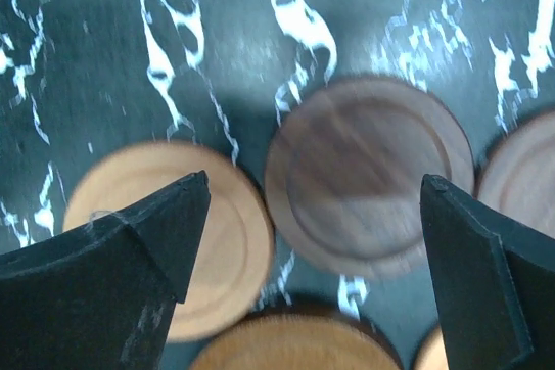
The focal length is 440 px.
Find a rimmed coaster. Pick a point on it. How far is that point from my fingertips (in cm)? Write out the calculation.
Where the fingertips would meet: pixel (310, 183), depth ~ 14.9 cm
Rimmed coaster: pixel (370, 136), depth ~ 18.8 cm
Ahead = object depth - fingertip depth = 18.8 - 14.9 = 3.9 cm
Right of the fingertips ~ 2.3 cm
Down from the fingertips ~ -1.5 cm
Total distance = sqrt(ahead**2 + right**2 + down**2) = sqrt(3.9**2 + 2.3**2 + (-1.5)**2) = 4.8 cm
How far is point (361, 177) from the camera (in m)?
0.190
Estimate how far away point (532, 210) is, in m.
0.195
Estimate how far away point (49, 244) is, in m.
0.086
